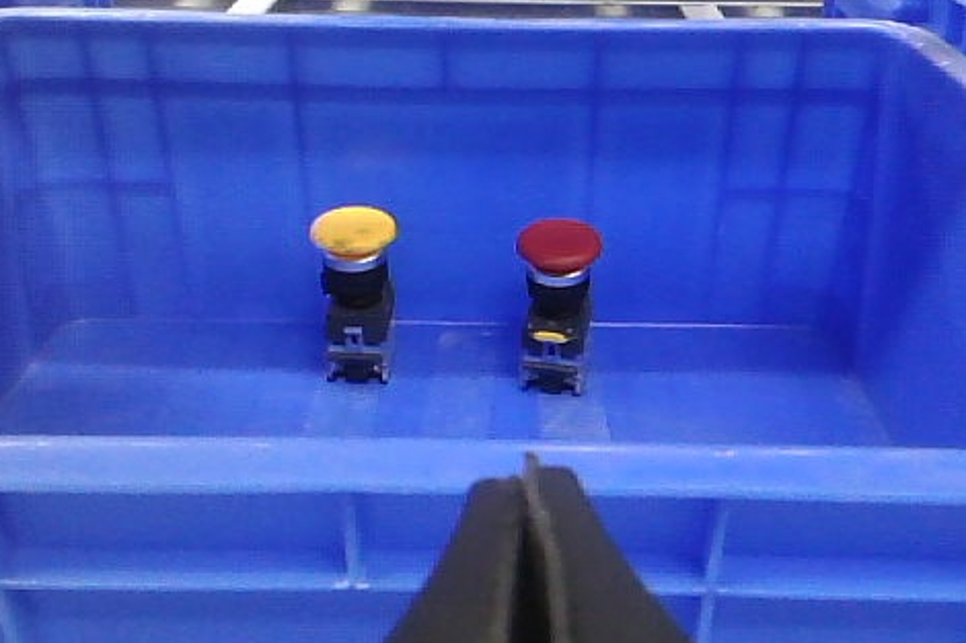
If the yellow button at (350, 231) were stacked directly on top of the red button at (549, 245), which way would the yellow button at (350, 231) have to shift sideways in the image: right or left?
Right
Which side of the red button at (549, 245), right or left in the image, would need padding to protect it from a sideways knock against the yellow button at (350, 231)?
Left
